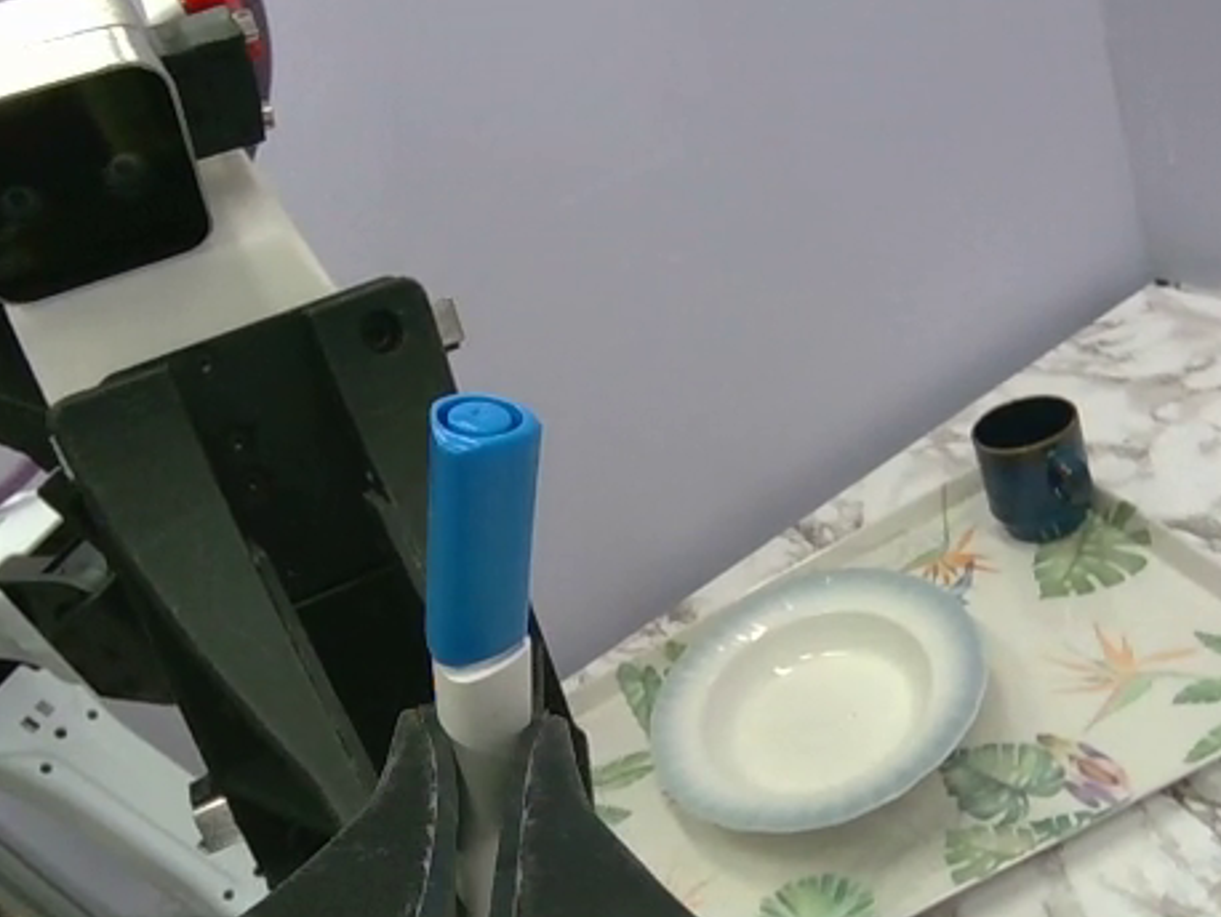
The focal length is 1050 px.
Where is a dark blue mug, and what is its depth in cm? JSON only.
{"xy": [1033, 467], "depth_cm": 65.2}
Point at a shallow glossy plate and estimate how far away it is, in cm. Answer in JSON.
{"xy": [822, 705], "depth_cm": 65.9}
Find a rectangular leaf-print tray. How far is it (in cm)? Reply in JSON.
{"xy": [1174, 675], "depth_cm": 57.1}
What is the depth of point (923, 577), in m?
0.723
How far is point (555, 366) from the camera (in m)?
0.769
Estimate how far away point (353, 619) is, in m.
0.203
